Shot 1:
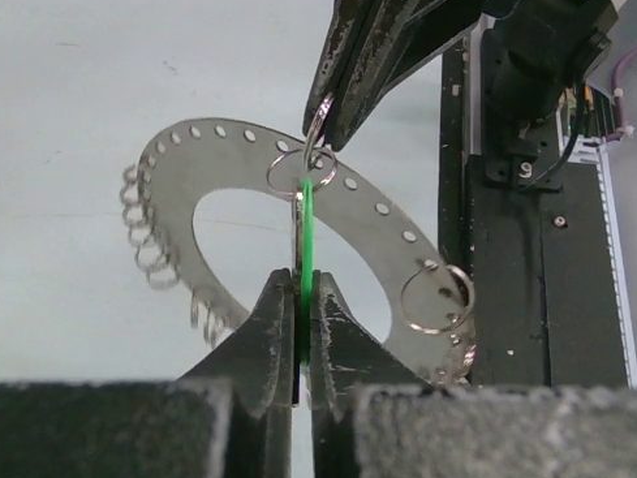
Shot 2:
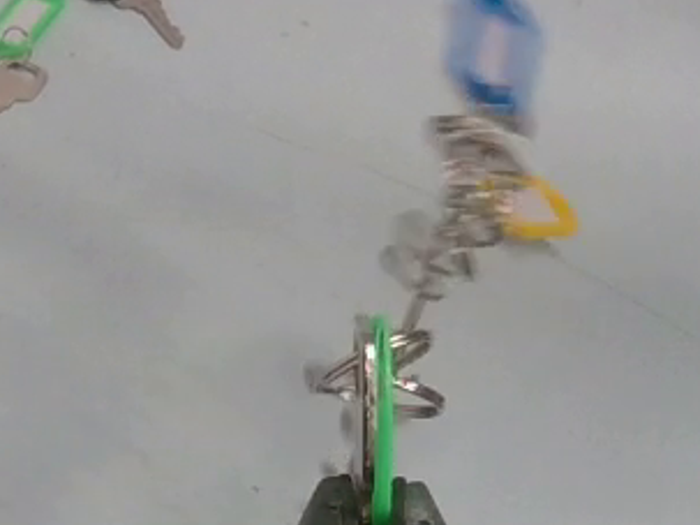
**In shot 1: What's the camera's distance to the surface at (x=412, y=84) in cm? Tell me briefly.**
It's about 56.3 cm away.

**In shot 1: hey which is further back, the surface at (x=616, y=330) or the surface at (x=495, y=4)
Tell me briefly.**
The surface at (x=616, y=330), by depth.

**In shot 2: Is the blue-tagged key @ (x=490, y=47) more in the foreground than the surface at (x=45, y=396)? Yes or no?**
no

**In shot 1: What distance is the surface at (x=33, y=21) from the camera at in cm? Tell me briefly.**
It's about 57.9 cm away.

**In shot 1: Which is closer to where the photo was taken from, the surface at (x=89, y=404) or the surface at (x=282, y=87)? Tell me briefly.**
The surface at (x=89, y=404), I think.

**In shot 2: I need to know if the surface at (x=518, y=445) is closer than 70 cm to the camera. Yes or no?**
yes

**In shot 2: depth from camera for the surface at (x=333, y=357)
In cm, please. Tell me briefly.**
About 41.4 cm from the camera.

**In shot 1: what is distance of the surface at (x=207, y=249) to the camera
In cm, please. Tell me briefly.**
The camera is 46.4 cm from the surface at (x=207, y=249).

